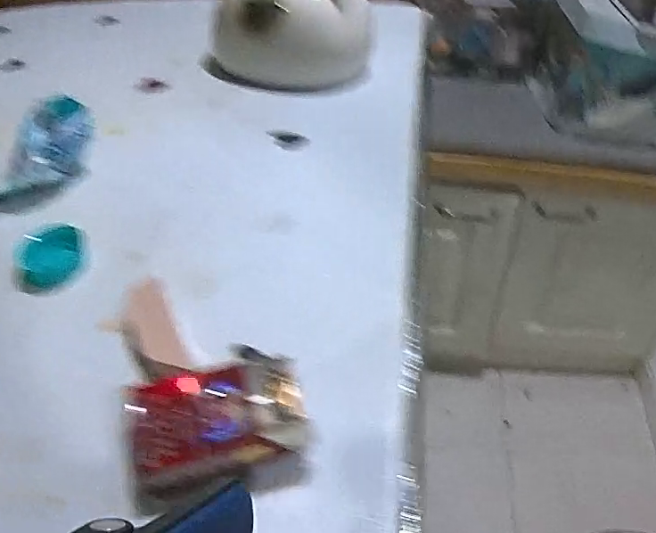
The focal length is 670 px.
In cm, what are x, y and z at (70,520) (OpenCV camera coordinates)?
(-13.4, 12.0, 29.7)

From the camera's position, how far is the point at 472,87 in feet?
3.77

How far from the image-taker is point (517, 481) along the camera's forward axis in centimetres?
114.2

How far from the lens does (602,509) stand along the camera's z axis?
1.08m

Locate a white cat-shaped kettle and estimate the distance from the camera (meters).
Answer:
(291, 36), 0.617 meters

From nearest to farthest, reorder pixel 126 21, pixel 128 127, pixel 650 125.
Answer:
pixel 128 127 → pixel 126 21 → pixel 650 125

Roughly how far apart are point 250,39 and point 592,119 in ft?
2.04

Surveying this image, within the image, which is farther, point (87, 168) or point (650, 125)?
point (650, 125)

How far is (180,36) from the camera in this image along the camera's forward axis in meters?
0.79

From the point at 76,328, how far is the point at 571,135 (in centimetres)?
87.8

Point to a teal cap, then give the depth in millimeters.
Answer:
(51, 257), 446 millimeters

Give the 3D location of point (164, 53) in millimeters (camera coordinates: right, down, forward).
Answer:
(-202, -252, 748)

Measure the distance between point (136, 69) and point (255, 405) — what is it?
51.9 cm

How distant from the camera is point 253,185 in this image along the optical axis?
0.52 m

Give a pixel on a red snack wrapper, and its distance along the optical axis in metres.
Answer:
(207, 429), 0.313 metres

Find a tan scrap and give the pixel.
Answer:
(153, 326)

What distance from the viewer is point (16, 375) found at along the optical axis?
1.217 ft

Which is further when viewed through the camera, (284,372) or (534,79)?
(534,79)

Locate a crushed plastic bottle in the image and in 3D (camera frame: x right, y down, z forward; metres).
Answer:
(51, 139), at (-0.226, -0.103, 0.496)

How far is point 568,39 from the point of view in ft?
3.27

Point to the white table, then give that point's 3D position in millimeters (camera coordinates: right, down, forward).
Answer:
[260, 215], at (-50, -38, 489)

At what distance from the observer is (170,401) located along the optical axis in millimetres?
324

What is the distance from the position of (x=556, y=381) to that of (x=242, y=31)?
1.01m
